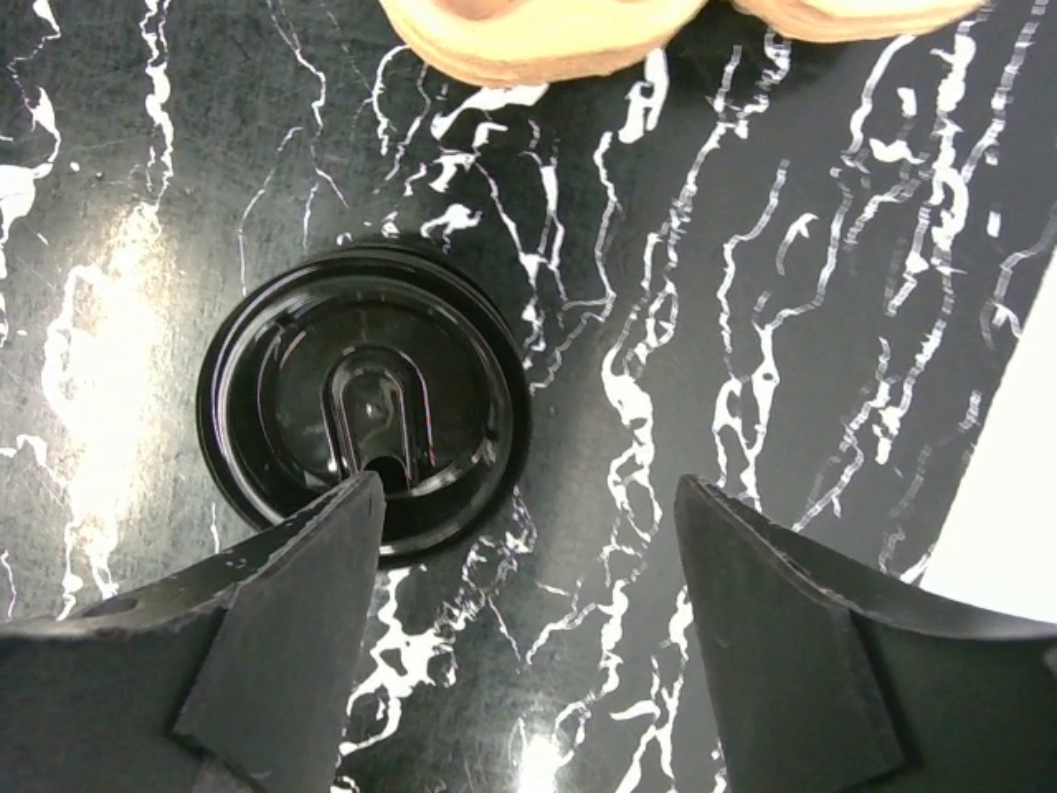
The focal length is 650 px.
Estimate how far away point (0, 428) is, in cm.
25.0
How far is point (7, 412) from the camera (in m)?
0.249
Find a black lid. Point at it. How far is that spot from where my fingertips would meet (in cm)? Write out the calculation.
Where the fingertips would meet: pixel (527, 488), depth ~ 14.9 cm
Black lid: pixel (369, 359), depth ~ 18.7 cm
Ahead = object depth - fingertip depth = 18.7 - 14.9 = 3.8 cm
Right of the fingertips ~ -4.6 cm
Down from the fingertips ~ -3.2 cm
Straight-line distance = sqrt(ahead**2 + right**2 + down**2) = sqrt(3.8**2 + (-4.6)**2 + (-3.2)**2) = 6.8 cm
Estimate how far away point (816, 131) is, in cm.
26.6
